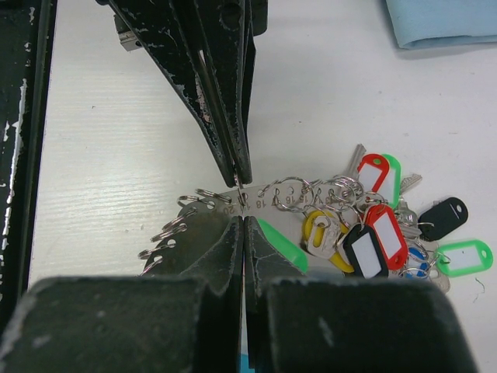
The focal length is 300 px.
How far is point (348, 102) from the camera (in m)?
0.252
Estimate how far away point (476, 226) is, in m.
0.232
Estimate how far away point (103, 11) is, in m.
0.253
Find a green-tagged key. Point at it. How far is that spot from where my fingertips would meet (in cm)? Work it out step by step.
Where the fingertips would meet: pixel (244, 221), depth ≈ 14.9 cm
Green-tagged key: pixel (468, 256), depth ≈ 22.2 cm
Forward = object depth - fingertip depth = 22.2 - 14.9 = 7.3 cm
Right of the fingertips ≈ 16.4 cm
Down from the fingertips ≈ 3.4 cm
Straight-line distance = √(forward² + right² + down²) = √(7.3² + 16.4² + 3.4²) = 18.3 cm
